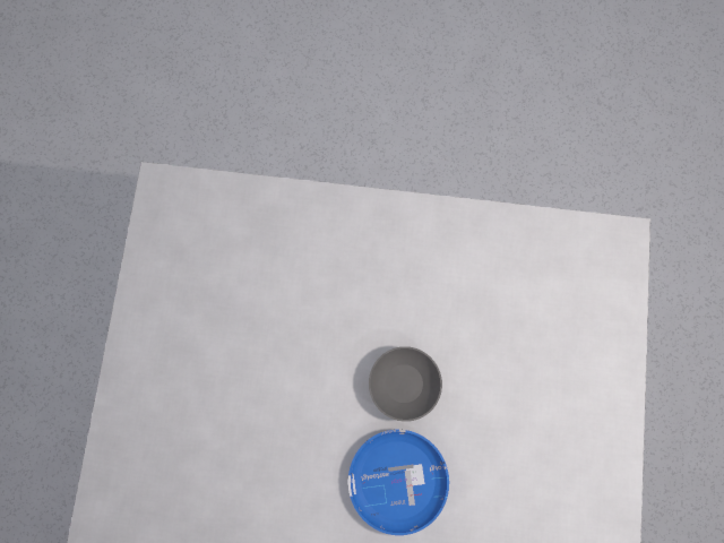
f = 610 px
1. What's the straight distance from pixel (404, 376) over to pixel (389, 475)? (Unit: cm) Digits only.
16
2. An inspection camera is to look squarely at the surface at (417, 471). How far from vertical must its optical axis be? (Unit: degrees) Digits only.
0
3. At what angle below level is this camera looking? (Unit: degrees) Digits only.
79
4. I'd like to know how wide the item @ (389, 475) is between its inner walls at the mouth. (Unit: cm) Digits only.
15
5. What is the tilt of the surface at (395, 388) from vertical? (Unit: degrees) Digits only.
90
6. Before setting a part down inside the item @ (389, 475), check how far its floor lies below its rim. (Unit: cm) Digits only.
2
